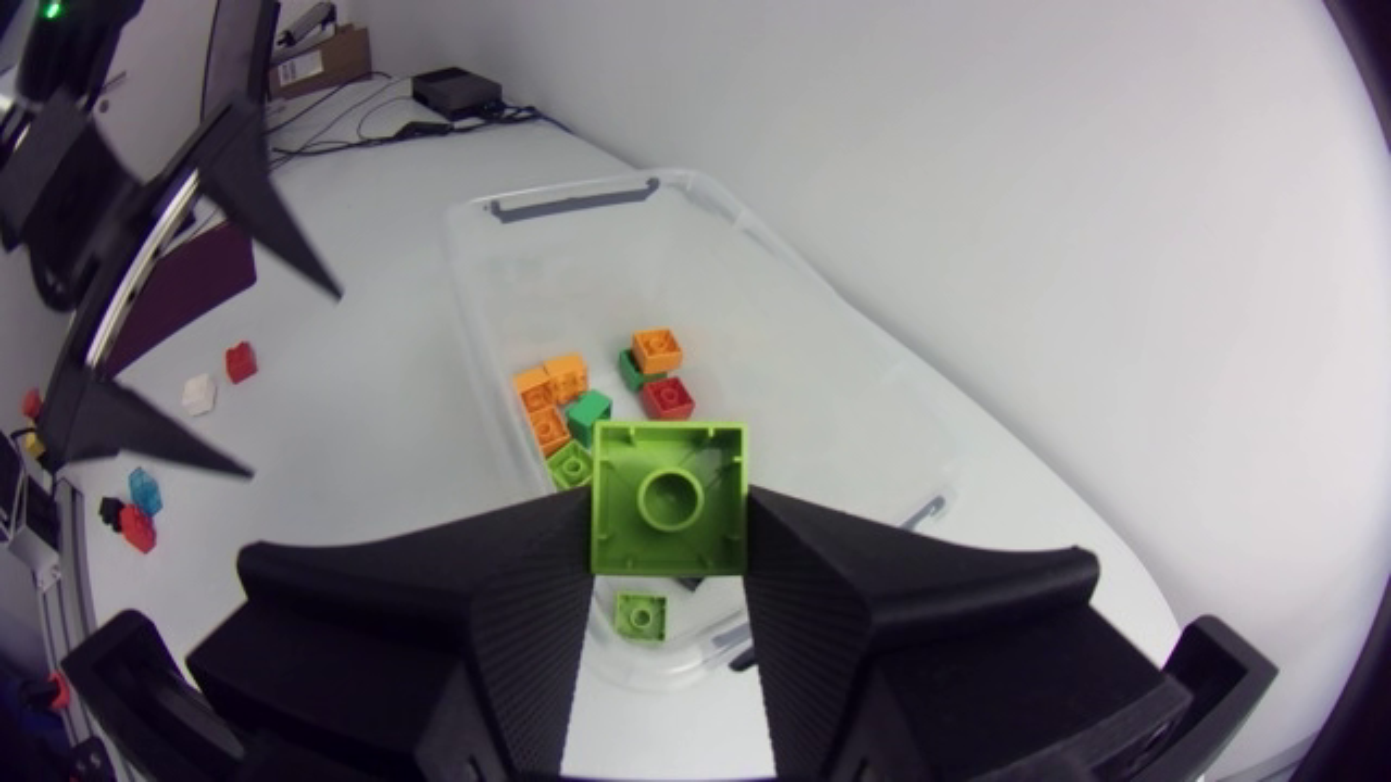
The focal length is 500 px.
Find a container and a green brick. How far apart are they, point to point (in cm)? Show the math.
Container: pixel (600, 259), depth ≈ 35.3 cm
Green brick: pixel (668, 522), depth ≈ 9.6 cm
Difference across the image ≈ 12.1 cm
Depth difference = 35.3 − 9.6 = 25.7 cm
Straight-line distance = √(difference across the image² + depth difference²) = √(12.1² + 25.7²) = 28.4 cm
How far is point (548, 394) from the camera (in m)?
0.375
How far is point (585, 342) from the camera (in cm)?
39.5
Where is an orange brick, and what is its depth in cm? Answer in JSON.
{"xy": [655, 344], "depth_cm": 39.6}
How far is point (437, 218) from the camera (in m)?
0.562
